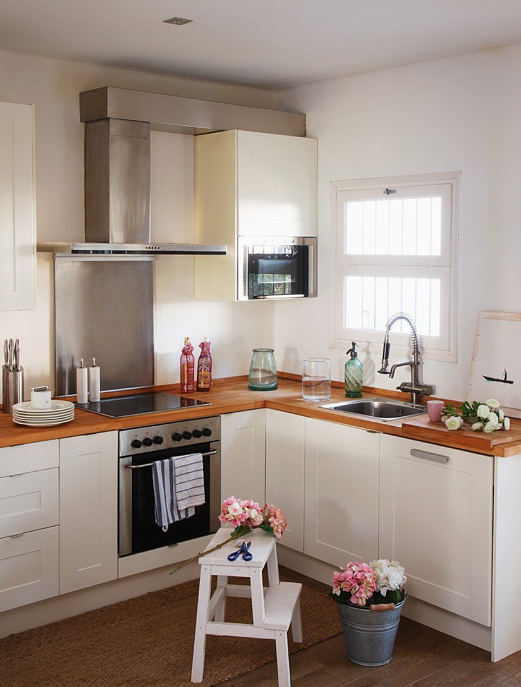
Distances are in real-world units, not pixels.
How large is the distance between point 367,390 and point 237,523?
154 cm

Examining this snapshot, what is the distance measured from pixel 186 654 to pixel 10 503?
3.20 feet

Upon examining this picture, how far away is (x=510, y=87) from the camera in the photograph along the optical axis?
3.50m

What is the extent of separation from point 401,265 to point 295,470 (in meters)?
1.24

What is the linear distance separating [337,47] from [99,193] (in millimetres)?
1382

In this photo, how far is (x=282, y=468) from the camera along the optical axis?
4.02 metres

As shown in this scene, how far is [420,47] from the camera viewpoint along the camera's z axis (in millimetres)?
3584

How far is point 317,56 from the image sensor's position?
149 inches

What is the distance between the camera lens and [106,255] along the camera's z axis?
402cm

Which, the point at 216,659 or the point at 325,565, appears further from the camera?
the point at 325,565

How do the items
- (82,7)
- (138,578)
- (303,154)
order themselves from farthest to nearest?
(303,154) → (138,578) → (82,7)

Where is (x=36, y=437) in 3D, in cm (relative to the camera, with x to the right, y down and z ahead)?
(-96, 40, 323)

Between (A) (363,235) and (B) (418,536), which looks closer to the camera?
(B) (418,536)

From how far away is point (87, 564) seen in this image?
11.3 feet

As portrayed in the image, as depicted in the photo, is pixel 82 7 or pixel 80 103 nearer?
pixel 82 7

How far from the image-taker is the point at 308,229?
14.7 feet

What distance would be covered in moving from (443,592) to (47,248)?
2409 millimetres

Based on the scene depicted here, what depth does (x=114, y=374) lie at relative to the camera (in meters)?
4.14

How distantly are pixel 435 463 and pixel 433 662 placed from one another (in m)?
0.81

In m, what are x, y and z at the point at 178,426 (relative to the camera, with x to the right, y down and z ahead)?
(-0.41, 0.41, 3.73)

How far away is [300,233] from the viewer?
4.45 m

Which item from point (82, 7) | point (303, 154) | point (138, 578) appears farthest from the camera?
point (303, 154)

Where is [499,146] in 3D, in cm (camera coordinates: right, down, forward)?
(113, -93, 356)
